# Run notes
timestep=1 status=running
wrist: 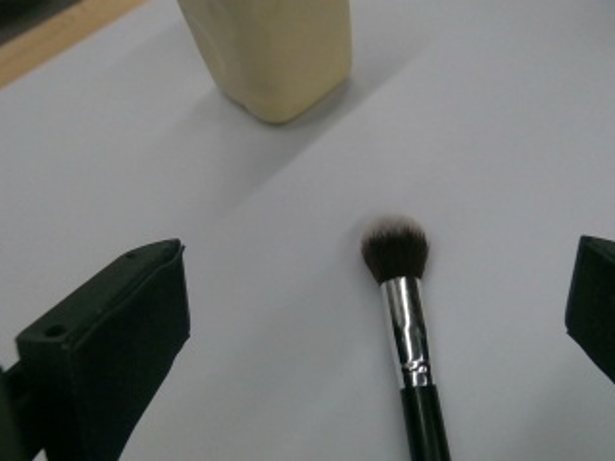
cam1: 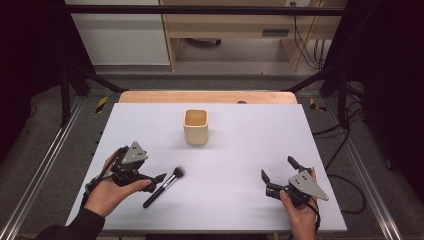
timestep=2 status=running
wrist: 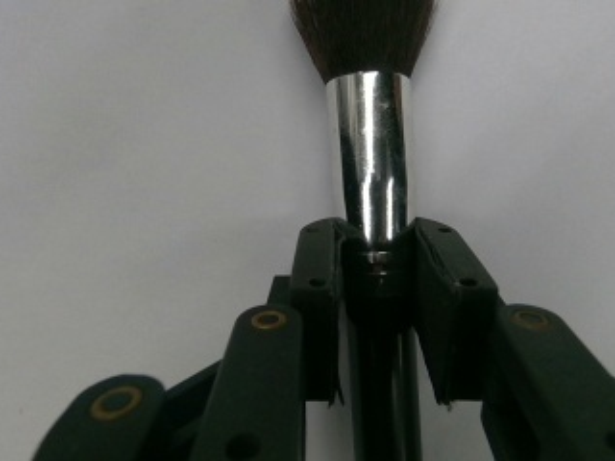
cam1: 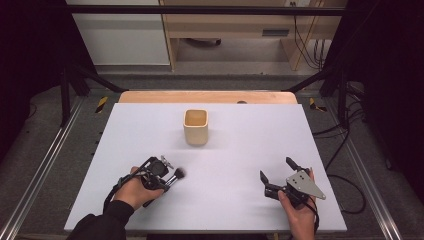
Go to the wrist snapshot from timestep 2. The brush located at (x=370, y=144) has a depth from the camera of 3.5 inches.
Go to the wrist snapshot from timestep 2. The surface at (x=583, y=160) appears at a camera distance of 4.3 inches.
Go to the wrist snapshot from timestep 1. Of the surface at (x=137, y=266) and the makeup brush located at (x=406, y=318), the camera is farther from the makeup brush located at (x=406, y=318).
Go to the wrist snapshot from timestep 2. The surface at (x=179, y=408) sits 2.6 inches from the camera.
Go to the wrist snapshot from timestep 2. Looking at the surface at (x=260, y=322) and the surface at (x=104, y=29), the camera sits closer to the surface at (x=260, y=322).
